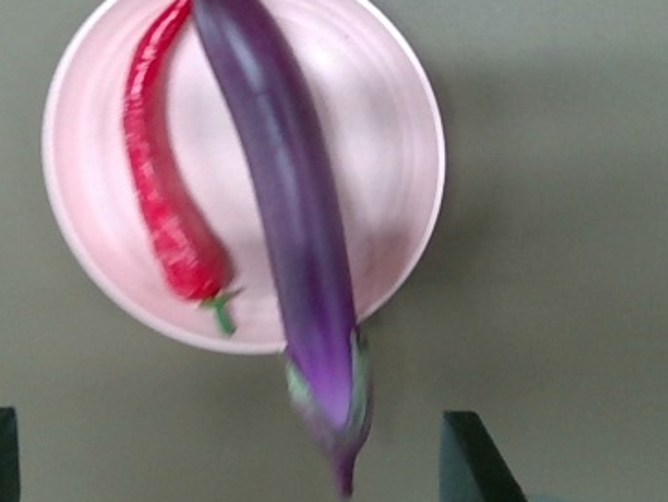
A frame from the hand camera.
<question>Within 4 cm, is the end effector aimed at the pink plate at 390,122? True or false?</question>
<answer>false</answer>
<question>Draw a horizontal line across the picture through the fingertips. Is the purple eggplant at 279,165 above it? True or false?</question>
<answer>true</answer>
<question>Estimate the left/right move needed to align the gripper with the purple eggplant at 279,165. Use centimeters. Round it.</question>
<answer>right by 1 cm</answer>
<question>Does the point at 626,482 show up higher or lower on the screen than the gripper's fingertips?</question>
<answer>lower</answer>
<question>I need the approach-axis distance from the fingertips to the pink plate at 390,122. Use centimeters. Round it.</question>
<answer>around 19 cm</answer>
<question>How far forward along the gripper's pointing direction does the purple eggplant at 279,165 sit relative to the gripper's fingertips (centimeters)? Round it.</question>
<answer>around 16 cm</answer>
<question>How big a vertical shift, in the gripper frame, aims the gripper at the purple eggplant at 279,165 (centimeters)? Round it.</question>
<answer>up by 4 cm</answer>
